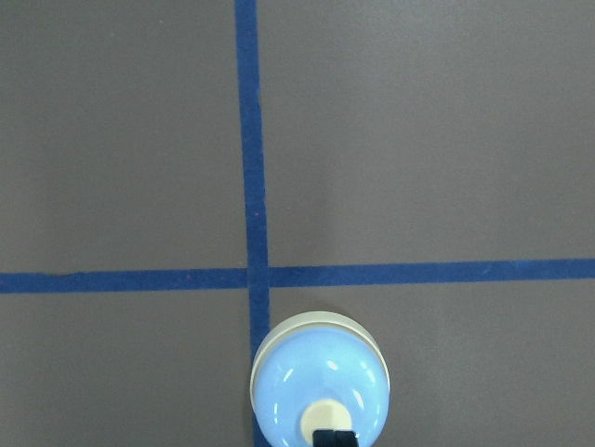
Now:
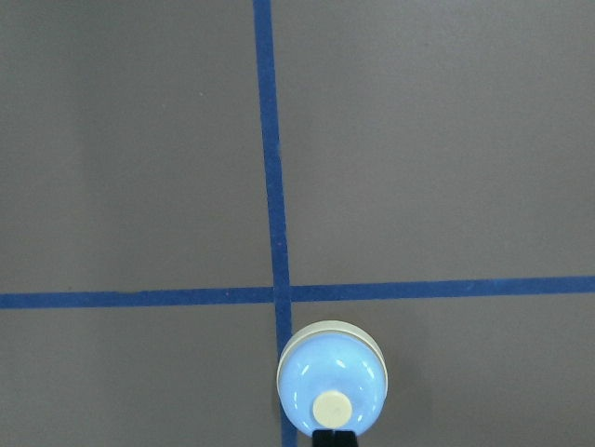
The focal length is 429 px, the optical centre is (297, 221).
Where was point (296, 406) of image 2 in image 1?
[276, 421]
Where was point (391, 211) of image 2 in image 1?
[396, 176]
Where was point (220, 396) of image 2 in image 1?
[177, 406]
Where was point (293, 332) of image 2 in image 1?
[271, 326]
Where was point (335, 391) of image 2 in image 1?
[327, 401]
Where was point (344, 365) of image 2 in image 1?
[337, 367]
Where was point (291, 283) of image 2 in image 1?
[270, 264]
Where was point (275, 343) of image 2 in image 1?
[248, 339]
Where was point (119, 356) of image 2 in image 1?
[45, 356]
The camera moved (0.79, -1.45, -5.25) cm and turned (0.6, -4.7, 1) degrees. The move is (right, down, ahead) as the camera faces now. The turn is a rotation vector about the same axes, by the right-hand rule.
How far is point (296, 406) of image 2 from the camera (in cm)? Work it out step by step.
Match in image 1: (276, 421)
Lens distortion: small
Without the rotation = (276, 421) rotated by (-0.6, 4.7, -1) degrees = (315, 426)
Parallax in y = 426 − 406 = 20 px
Pixels from centre = 426 − 221 = 205 px
Depth = (focal length × move down − pixels from centre × move ahead) ÷ parallax = (429 × (-1.45) − 205 × (-5.25)) ÷ 20 = (-622.05 − (-1076.25)) ÷ 20 = 454.2 ÷ 20 = 22.7 cm
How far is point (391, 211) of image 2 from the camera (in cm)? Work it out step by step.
Match in image 1: (396, 176)
Lens distortion: small
Without the rotation = (396, 176) rotated by (-0.6, 4.7, -1) degrees = (433, 178)
Parallax in x = 433 − 391 = 42 px
Pixels from centre = 433 − 297 = 136 px
Depth = (focal length × move right − pixels from centre × move ahead) ÷ parallax = (429 × 0.79 − 136 × (-5.25)) ÷ 42 = (338.91 − (-714)) ÷ 42 = 1052.91 ÷ 42 = 25.1 cm
